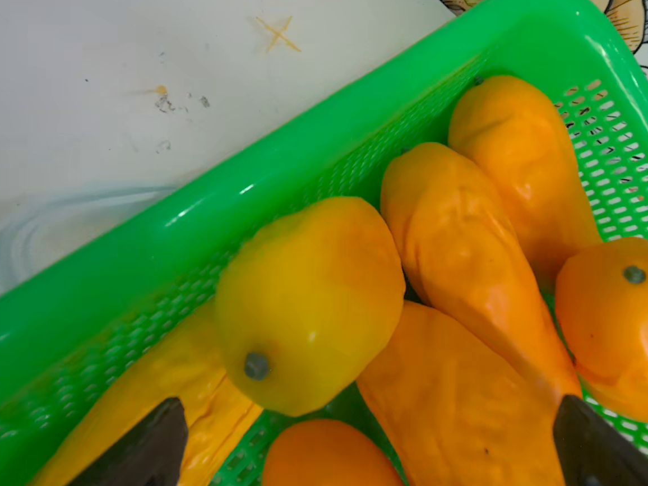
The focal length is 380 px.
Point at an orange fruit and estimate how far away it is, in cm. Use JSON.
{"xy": [459, 439], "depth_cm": 13.0}
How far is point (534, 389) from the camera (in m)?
0.169
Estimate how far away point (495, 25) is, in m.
0.175
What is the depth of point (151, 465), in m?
0.082
